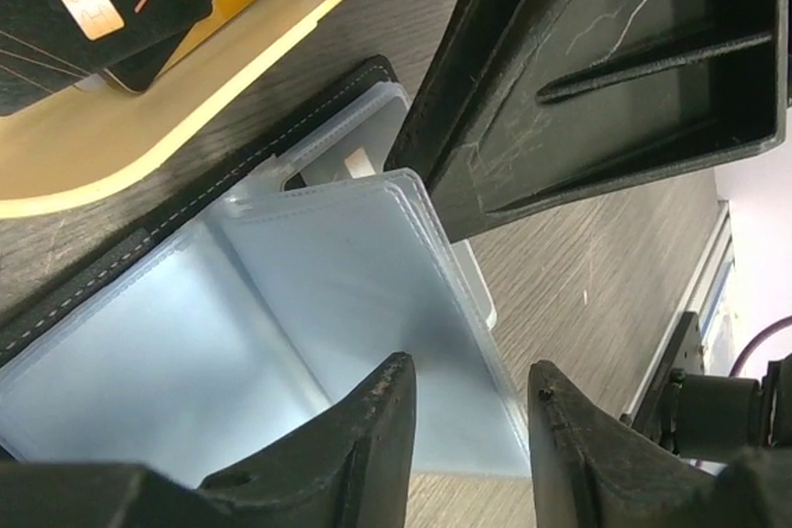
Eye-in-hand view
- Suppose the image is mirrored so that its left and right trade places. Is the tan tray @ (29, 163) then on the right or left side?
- Right
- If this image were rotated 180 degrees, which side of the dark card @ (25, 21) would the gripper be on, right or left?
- Left
